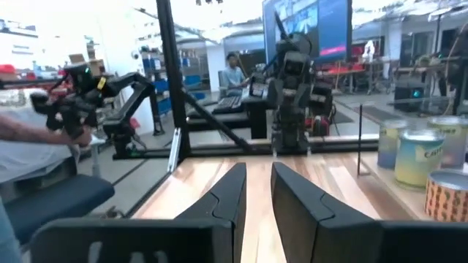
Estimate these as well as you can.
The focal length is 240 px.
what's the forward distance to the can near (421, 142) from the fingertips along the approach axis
around 27.3 centimetres

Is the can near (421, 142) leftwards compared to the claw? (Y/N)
N

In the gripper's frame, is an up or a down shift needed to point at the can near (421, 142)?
down

